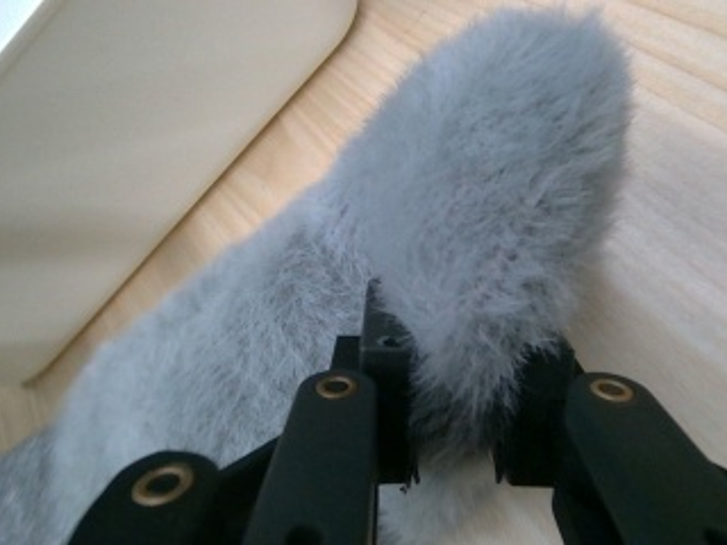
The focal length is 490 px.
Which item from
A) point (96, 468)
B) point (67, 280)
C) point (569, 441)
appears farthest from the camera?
point (67, 280)

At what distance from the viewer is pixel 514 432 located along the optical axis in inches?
2.93

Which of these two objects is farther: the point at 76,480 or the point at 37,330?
the point at 37,330

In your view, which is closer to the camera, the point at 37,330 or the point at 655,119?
the point at 655,119

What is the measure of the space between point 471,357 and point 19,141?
0.164 m

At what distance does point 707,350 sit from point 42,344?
254 mm

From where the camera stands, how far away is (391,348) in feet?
0.258

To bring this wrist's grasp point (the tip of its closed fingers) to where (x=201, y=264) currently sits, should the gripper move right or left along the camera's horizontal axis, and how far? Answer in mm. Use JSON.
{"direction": "left", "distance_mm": 86}

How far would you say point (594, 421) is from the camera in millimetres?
61

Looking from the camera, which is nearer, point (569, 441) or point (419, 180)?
point (569, 441)

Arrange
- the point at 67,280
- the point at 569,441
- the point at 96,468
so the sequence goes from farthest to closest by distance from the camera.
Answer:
the point at 67,280 → the point at 96,468 → the point at 569,441

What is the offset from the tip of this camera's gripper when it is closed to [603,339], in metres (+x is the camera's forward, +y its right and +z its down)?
(0.018, 0.049, 0.010)

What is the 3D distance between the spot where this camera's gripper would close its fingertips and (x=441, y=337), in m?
0.034

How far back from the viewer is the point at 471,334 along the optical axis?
0.250 ft

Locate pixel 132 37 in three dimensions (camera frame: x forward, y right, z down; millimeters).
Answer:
(165, -75, -77)

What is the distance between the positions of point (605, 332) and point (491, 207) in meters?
0.074

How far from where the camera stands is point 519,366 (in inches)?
3.03

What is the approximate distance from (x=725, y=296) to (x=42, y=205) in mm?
219

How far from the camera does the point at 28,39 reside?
0.484ft

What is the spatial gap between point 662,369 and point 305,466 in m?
0.104

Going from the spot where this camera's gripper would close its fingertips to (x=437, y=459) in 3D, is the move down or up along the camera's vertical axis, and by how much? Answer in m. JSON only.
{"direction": "down", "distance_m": 0.024}

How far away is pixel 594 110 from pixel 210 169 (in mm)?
178

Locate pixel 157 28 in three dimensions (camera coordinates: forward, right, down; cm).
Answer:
(16.7, -6.8, -8.1)

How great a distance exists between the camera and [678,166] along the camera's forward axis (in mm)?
135

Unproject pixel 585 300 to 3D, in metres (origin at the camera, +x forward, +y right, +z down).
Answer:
(0.135, 0.063, 0.008)

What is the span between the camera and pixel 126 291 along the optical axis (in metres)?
0.238

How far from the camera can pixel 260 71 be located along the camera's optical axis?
0.662ft
